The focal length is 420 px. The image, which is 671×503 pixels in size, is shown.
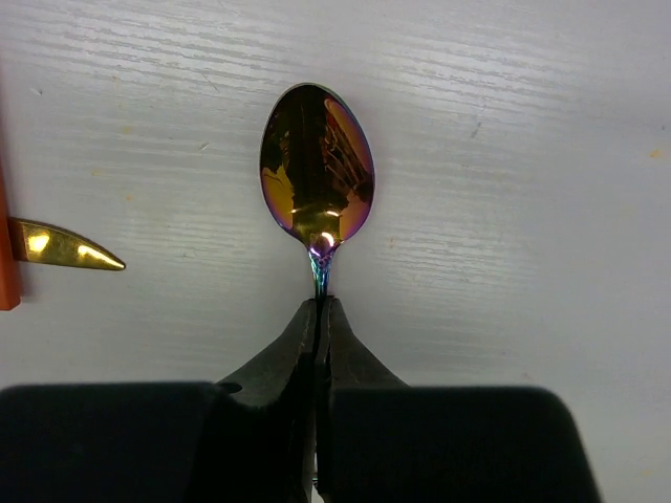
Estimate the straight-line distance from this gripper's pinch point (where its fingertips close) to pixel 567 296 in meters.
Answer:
0.090

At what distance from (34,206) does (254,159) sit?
0.074 meters

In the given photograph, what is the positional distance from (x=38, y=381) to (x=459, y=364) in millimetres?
162

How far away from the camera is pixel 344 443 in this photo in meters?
0.031

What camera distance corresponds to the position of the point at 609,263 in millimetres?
148

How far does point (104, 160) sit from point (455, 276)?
0.122m

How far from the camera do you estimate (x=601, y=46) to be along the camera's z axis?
0.123 m

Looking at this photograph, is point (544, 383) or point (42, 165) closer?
point (42, 165)

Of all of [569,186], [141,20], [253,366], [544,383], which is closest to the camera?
[253,366]

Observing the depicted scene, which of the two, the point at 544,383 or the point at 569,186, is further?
the point at 544,383

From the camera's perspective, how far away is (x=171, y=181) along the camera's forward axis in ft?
0.434

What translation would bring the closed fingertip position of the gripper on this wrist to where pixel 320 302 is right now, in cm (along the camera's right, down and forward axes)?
(-0.1, -0.3, -1.1)

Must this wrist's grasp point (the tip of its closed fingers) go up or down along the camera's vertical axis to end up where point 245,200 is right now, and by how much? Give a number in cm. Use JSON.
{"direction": "up", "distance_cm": 3.7}

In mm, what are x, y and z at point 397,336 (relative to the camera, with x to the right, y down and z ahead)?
(23, 31, 155)

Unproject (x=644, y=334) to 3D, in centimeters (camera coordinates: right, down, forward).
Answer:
(11.9, 3.1, 15.9)

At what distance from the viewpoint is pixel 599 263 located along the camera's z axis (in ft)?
0.484

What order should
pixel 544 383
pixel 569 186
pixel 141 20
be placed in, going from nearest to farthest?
pixel 141 20 → pixel 569 186 → pixel 544 383

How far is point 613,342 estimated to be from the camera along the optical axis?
15.9 centimetres

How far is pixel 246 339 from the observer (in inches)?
6.03

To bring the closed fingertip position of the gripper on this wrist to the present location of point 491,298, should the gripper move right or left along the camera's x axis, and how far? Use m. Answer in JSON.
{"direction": "right", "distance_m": 0.061}

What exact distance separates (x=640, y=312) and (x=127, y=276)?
18.9cm

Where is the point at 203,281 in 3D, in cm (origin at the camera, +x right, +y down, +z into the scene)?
(-4.7, 0.9, 14.5)

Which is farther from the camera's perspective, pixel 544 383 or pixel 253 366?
pixel 544 383

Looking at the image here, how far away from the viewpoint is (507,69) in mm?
124

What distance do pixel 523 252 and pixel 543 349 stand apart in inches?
1.69

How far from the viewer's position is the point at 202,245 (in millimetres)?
140

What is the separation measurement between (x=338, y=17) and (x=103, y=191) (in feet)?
0.297
